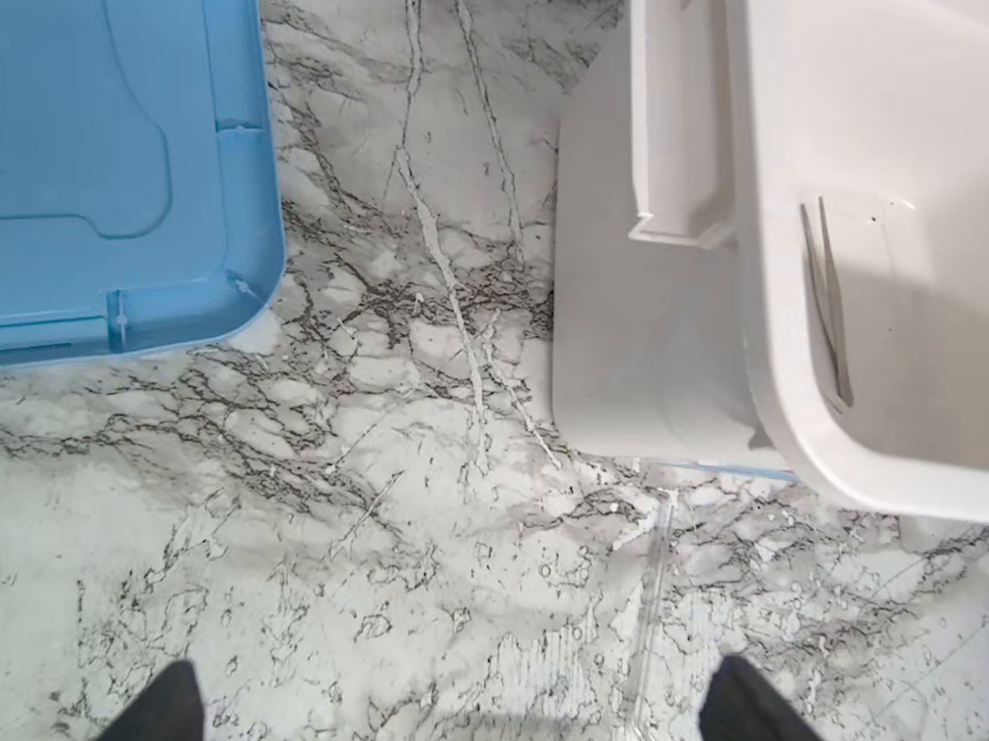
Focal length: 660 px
Within the frame, could more equal-width items be lined up side by side to the right of the white plastic latch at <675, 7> than to its left?
a: yes
b: no
b
With x increasing rightward, is the step dx from the white plastic latch to the image centre positive?
a: yes
b: no
b
Is there more horizontal room between the white bin at <906, 56> and the left edge of the photo than between it and the right edge?
a: yes
b: no
a
